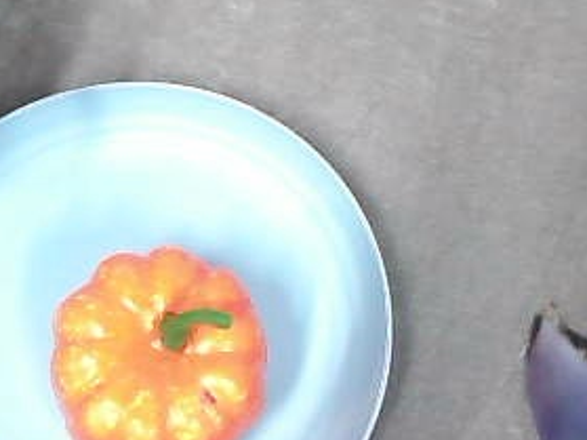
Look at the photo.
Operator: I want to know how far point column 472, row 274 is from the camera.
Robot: 393 millimetres.
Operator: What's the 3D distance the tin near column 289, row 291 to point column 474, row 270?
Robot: Not in view.
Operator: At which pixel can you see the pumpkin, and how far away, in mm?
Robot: column 158, row 361, 316 millimetres
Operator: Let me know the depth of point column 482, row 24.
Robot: 439 millimetres.
